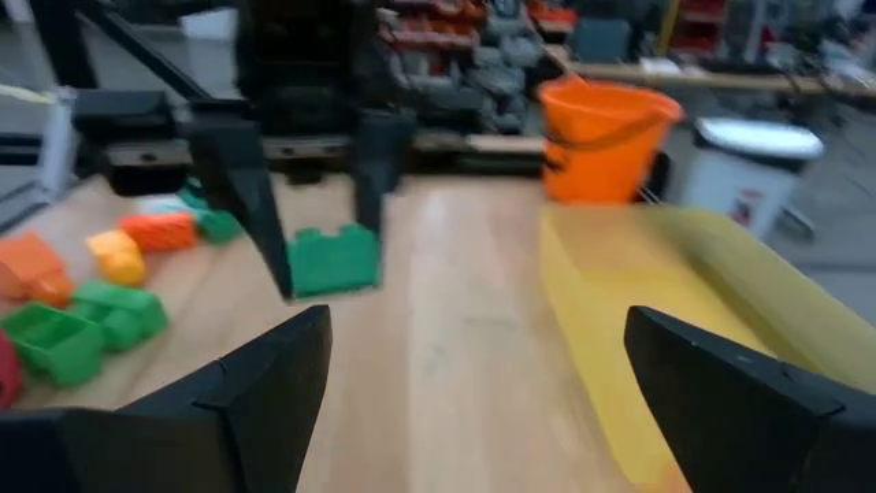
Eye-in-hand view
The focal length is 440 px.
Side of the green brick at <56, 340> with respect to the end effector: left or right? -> Left.
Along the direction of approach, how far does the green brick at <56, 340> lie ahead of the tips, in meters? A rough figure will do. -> 0.16 meters.
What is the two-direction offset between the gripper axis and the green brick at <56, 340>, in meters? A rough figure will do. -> Left: 0.27 meters; down: 0.11 meters.
